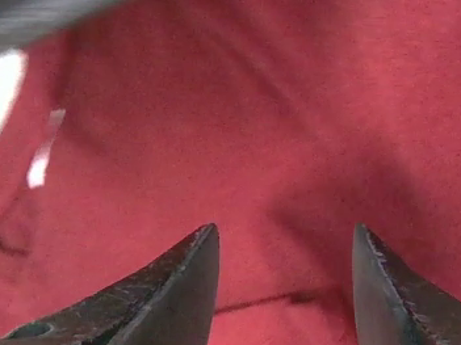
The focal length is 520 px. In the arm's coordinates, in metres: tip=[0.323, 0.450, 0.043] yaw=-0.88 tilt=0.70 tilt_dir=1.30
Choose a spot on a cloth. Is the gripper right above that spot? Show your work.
Cloth: pixel (336, 78)
Where the gripper would land: (319, 208)
Offset right in the picture ≈ 0.006 m
Offset up in the picture ≈ 0.043 m
Picture right, in the arm's axes = (cos(yaw), sin(yaw)) = (cos(-0.88), sin(-0.88)) = (0.637, -0.771)
Picture up, in the arm's axes = (-sin(yaw), cos(yaw)) = (0.771, 0.637)
Move = offset right × picture right + offset up × picture up = 0.006 × (0.637, -0.771) + 0.043 × (0.771, 0.637) = (0.037, 0.023) m
Goal = tip + move = (0.323, 0.450) + (0.037, 0.023) = (0.360, 0.473) m
Length of the move = √(0.037² + 0.023²) = 0.044 m
Lined up (within 0.02 m)? 0.044 ≥ 0.02, so no
